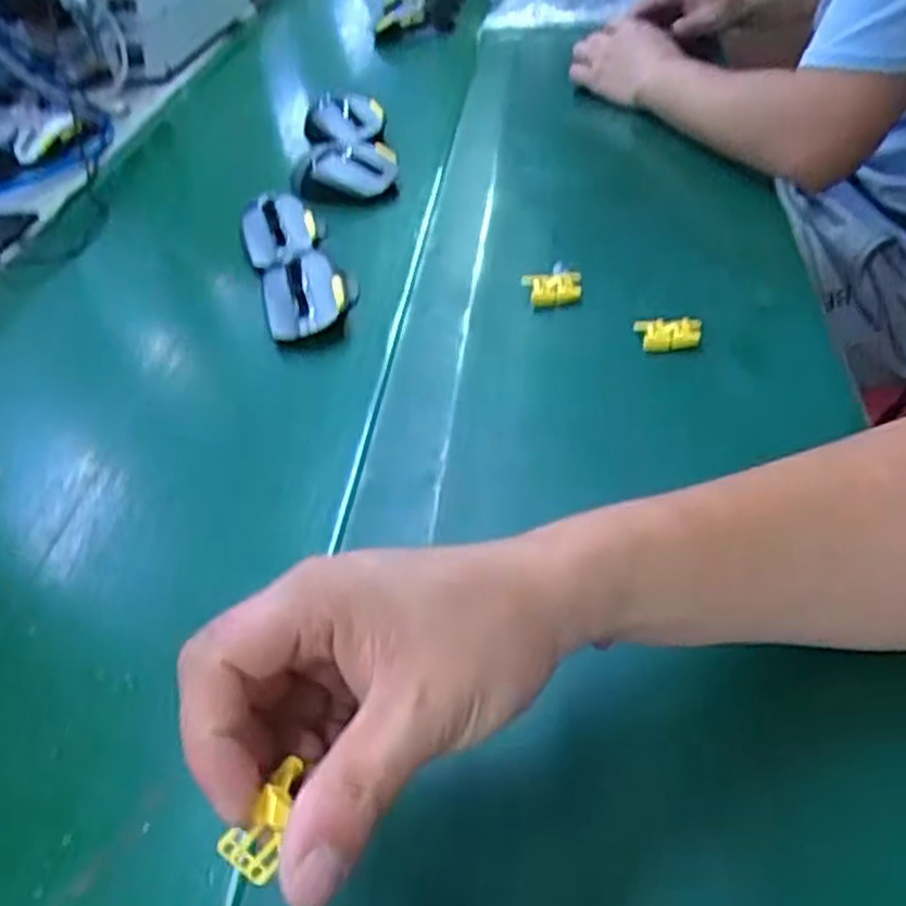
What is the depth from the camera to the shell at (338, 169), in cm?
81.4
